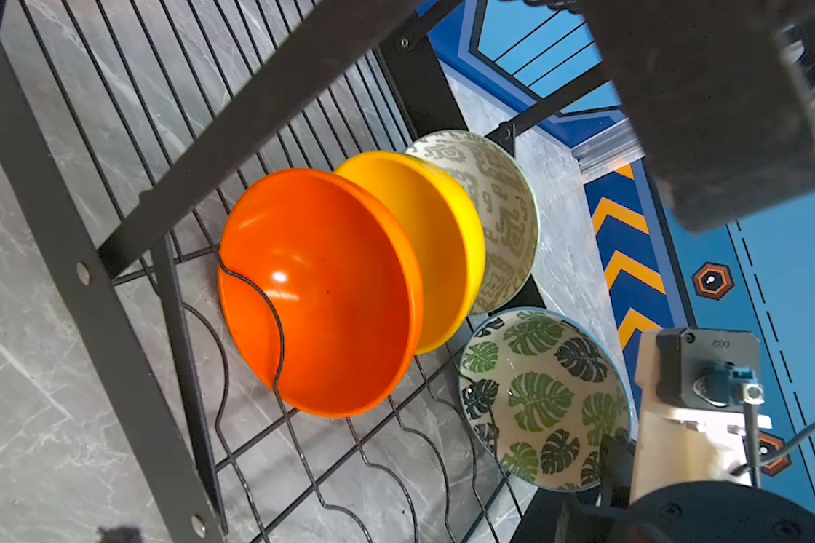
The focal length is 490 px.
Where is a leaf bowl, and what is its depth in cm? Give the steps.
Location: (543, 388)
Opposite edges: (499, 460), (588, 333)
Size in pixels = √((588 − 499)² + (460 − 333)²) = 155 px
Real size ≈ 11.2 cm
Distance from the camera = focal length × real size / size in pixels = 490 × 11.2 / 155 = 35.4 cm
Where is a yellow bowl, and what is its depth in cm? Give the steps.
Location: (417, 191)
Opposite edges: (388, 152), (464, 319)
Size in pixels = √((464 − 388)² + (319 − 152)²) = 183 px
Real size ≈ 9.0 cm
Distance from the camera = focal length × real size / size in pixels = 490 × 9.0 / 183 = 24.1 cm
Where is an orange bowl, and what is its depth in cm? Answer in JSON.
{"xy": [320, 245], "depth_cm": 24.7}
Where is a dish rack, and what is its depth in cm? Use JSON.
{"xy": [189, 45], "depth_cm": 29.9}
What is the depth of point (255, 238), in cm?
24.8
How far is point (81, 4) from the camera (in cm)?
26.1
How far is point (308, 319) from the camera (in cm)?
26.2
